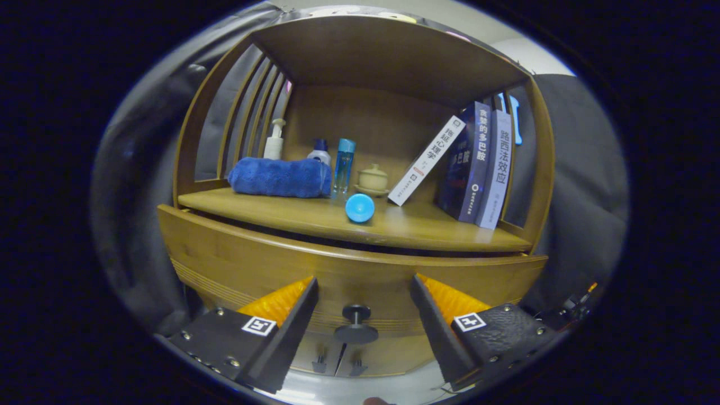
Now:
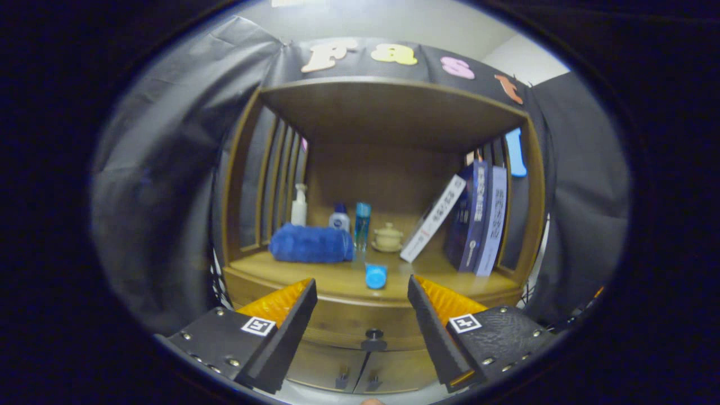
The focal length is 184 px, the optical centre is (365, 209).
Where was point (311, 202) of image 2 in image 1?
[288, 140]
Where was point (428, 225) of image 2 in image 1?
[422, 163]
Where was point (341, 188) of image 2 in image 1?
[323, 128]
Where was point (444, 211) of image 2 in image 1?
[441, 148]
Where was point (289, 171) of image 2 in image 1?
[267, 107]
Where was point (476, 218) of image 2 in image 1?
[478, 158]
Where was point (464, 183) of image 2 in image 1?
[464, 124]
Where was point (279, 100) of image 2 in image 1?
[270, 37]
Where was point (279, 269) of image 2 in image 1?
[236, 201]
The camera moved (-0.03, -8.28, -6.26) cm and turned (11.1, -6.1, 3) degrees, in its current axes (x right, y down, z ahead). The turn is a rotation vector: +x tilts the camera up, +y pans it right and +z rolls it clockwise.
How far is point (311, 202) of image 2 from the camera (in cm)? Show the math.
Same point in image 1: (288, 140)
Lens distortion: too large to triangulate
Depth ≈ 57.8 cm
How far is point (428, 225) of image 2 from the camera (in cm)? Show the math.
Same point in image 1: (422, 163)
Lens distortion: too large to triangulate
Depth ≈ 39.2 cm
